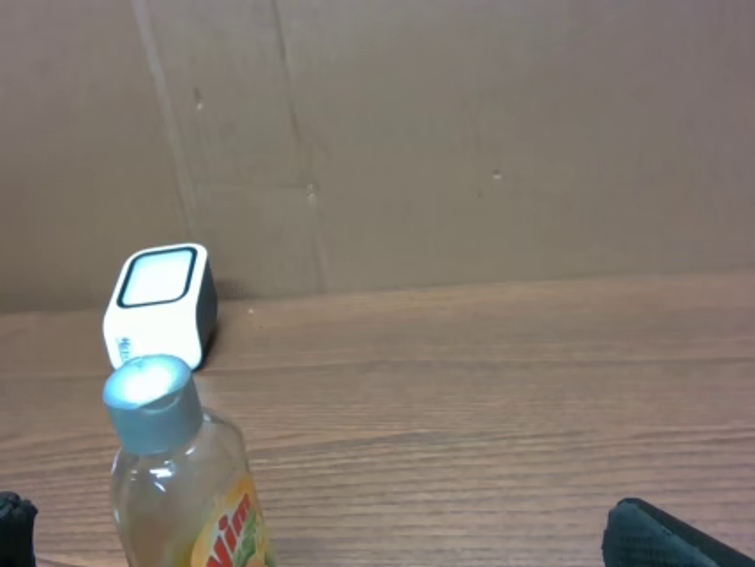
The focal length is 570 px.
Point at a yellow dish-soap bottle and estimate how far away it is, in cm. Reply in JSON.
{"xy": [182, 486], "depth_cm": 21.2}
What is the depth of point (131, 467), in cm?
21.2
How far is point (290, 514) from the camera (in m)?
0.355
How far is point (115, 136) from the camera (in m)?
0.628
